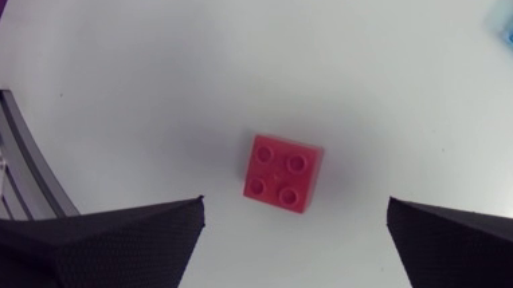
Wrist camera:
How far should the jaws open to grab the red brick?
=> Roughly 0.03 meters.
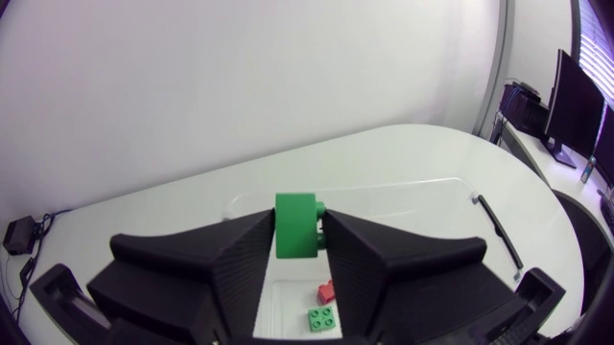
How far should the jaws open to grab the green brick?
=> Roughly 0.02 meters.
